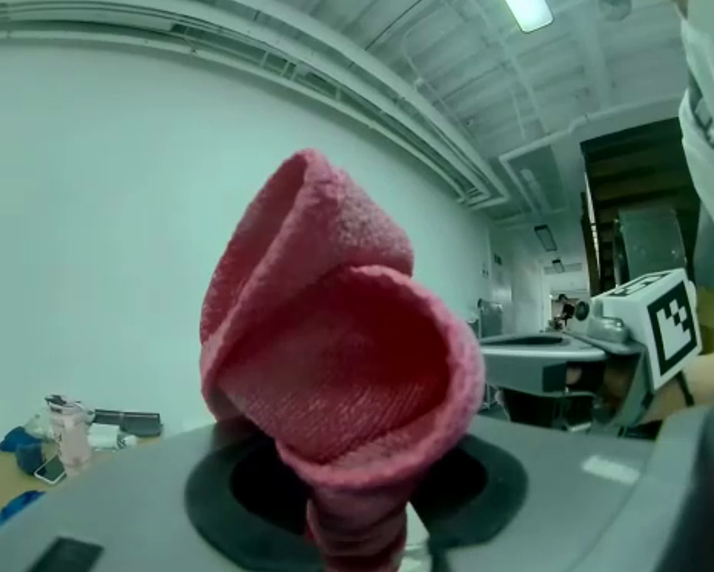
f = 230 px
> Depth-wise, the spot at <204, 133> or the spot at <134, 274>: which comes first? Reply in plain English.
Looks like the spot at <134, 274>.
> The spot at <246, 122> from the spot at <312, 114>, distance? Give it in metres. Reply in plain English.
0.508 metres or so.
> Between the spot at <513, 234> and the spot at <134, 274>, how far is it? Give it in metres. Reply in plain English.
roughly 4.583 metres
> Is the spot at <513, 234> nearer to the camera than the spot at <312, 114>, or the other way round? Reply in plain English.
The spot at <312, 114>, I think.
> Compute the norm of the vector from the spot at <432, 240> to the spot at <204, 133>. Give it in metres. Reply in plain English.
It's about 1.906 metres.
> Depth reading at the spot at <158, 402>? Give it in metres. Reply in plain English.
It's 0.740 metres away.
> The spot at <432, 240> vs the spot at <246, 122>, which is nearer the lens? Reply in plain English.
The nearer one is the spot at <246, 122>.
